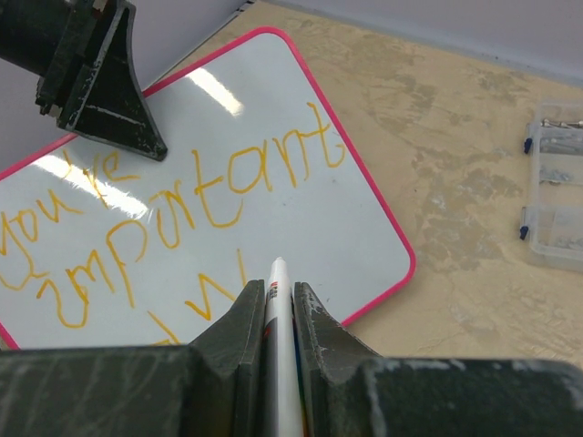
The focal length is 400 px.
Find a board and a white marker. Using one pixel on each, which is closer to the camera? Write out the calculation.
Board: pixel (107, 245), depth ≈ 35.4 cm
White marker: pixel (283, 416), depth ≈ 7.9 cm
Compare the depths: 7.9 < 35.4
Closer: white marker
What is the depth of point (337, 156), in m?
0.383
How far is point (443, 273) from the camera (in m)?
0.407
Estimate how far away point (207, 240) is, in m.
0.366
